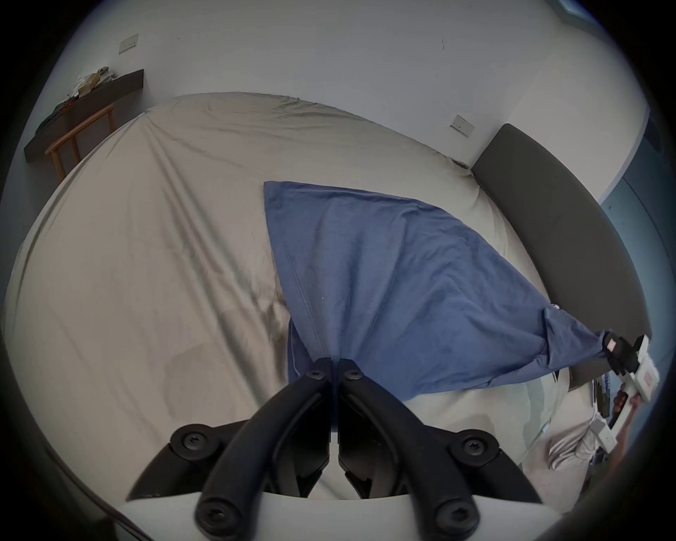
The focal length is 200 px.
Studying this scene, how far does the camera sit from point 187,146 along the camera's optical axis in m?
0.345

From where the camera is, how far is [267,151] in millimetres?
413

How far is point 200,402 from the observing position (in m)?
0.144

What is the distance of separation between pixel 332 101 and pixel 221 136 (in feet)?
2.462

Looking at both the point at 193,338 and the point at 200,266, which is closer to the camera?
the point at 193,338

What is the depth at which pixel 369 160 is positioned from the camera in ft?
1.801

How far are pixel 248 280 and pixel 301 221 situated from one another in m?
0.125

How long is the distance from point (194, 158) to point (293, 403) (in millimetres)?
509

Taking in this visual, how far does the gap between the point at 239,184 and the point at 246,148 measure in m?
0.165

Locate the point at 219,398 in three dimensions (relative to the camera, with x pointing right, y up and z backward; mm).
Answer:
(-122, -130, -155)

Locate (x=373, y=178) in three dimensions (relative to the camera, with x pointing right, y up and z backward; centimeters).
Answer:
(9.3, 24.6, -48.9)

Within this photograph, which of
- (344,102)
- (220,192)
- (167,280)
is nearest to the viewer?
(167,280)

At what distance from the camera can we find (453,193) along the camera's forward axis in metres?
0.674

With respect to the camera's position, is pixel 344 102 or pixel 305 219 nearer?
pixel 305 219

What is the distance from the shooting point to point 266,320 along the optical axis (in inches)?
8.58

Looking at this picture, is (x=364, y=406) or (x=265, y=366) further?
(x=265, y=366)

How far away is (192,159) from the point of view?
0.325 meters

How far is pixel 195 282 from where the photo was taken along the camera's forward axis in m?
0.207

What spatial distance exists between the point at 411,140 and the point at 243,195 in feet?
3.494

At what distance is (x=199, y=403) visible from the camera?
144 millimetres

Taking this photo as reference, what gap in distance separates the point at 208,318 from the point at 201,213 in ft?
0.572

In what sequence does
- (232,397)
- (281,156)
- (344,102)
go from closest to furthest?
1. (232,397)
2. (281,156)
3. (344,102)

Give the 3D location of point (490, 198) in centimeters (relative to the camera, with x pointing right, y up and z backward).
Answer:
(95.4, 45.7, -96.3)
